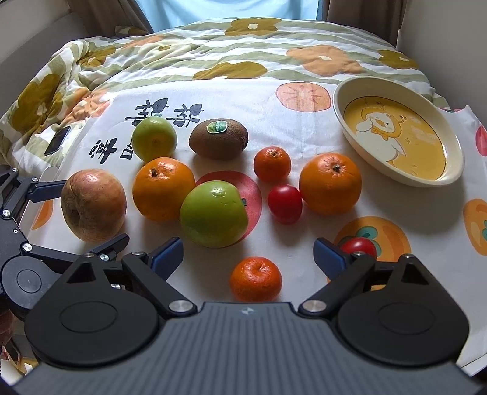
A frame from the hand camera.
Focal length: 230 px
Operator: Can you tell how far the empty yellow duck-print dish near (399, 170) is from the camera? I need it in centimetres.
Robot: It's 18.1 centimetres away.
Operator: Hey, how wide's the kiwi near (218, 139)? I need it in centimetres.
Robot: I'd estimate 4.4 centimetres.
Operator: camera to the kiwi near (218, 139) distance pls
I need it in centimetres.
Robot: I'd estimate 22.2 centimetres.
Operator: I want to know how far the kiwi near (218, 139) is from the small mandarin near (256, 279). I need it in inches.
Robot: Straight line: 5.4 inches.
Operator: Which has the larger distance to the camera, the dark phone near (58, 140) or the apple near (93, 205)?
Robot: The dark phone is farther.
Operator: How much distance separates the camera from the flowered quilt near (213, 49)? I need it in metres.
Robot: It's 0.838 metres away.
